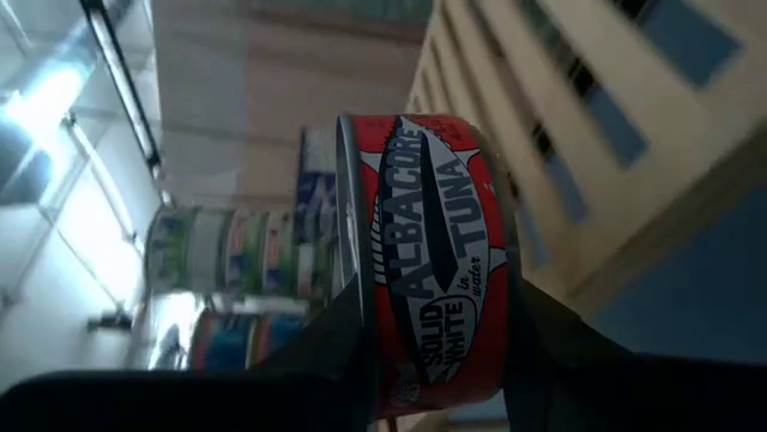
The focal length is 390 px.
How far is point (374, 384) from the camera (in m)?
0.084
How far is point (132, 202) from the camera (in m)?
3.062
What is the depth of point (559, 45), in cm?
15.8
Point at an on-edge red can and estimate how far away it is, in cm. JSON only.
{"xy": [429, 210], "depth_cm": 8.2}
